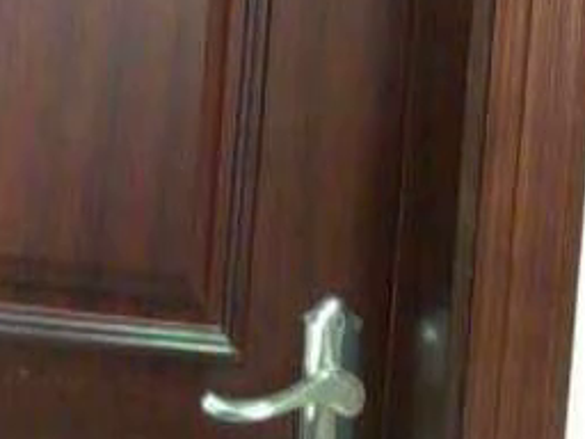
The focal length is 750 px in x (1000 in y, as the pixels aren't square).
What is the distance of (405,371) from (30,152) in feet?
0.95

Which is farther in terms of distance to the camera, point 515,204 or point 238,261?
point 238,261

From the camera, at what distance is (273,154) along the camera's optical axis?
1.829ft

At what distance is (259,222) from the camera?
1.819 ft

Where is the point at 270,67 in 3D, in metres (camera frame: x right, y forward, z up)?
(-0.017, 0.557, 0.085)

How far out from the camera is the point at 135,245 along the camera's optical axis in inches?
20.97

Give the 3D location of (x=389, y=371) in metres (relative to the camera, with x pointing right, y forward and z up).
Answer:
(0.069, 0.560, -0.083)

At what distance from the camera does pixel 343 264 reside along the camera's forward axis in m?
0.57

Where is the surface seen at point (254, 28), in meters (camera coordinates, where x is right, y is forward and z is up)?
(-0.029, 0.554, 0.106)

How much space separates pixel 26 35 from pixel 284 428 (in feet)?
0.94

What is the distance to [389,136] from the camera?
577mm

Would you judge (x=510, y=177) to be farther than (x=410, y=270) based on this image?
No

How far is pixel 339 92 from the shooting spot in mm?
570

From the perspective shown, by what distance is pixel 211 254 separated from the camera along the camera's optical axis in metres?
0.55

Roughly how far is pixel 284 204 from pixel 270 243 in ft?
0.08

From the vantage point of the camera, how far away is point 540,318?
48.3 centimetres

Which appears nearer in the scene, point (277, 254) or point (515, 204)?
point (515, 204)

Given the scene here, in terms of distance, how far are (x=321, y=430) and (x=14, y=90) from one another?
286mm

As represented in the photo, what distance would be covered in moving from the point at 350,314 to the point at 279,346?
0.183 feet

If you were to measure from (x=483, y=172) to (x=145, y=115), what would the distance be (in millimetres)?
233

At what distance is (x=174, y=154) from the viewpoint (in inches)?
21.25
